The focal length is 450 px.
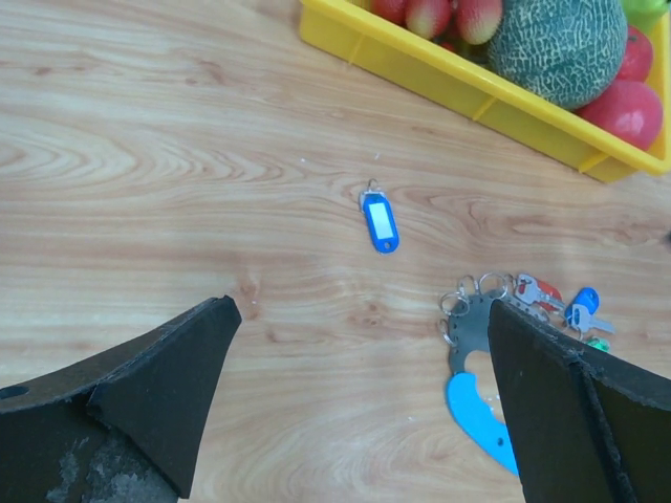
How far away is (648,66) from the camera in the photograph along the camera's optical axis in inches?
17.06

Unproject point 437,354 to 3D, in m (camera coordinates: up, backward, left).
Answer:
(-0.079, -0.344, -0.079)

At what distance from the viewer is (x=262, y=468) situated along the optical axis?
0.286 metres

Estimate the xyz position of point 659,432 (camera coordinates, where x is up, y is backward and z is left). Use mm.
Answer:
(-26, -61, -46)

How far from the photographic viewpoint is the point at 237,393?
29.6 centimetres

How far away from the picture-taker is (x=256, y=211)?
1.105 ft

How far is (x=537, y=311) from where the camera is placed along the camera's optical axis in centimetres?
38.1

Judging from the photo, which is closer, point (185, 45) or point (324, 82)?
point (185, 45)

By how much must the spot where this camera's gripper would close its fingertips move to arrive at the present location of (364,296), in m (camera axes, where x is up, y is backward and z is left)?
(-0.015, -0.192, -0.015)

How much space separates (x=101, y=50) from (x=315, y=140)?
16.7 centimetres

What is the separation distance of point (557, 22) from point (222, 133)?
0.271m

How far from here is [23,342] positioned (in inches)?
10.69

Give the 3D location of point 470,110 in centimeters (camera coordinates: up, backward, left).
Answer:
(12.9, -40.8, -12.4)

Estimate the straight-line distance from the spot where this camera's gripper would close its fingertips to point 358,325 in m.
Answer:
0.187

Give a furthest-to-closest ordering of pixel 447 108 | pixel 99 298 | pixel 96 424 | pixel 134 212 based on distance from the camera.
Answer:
pixel 447 108, pixel 134 212, pixel 99 298, pixel 96 424

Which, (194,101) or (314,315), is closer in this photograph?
(314,315)

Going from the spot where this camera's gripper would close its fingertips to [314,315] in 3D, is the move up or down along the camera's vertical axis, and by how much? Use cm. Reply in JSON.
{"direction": "down", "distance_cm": 2.7}

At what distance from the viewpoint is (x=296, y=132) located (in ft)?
1.201

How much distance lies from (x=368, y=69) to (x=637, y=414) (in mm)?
383

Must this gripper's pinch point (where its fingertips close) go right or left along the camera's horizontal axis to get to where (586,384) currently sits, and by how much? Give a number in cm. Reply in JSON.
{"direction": "right", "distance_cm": 4.0}

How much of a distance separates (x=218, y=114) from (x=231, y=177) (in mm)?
53

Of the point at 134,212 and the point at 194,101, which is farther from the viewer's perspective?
the point at 194,101

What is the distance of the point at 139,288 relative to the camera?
11.74 inches

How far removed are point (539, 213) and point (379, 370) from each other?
221 millimetres

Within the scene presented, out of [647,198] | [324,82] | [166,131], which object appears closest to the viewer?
[166,131]

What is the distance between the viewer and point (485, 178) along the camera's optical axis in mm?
410

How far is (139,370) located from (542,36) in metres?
0.377
